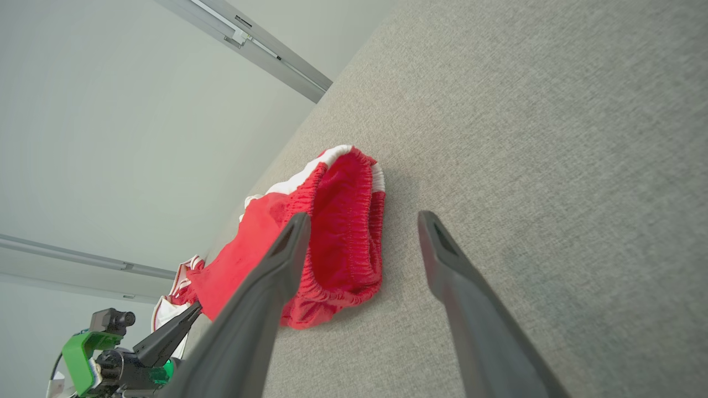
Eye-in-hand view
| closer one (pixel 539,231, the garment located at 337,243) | Pixel 539,231 |
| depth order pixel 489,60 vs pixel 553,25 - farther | Pixel 489,60 |
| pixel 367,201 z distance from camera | 0.17 meters |
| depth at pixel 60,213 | 0.80 meters |
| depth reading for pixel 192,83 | 0.62 meters |
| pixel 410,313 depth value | 0.15 meters |
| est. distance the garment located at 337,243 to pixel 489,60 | 0.15 meters |
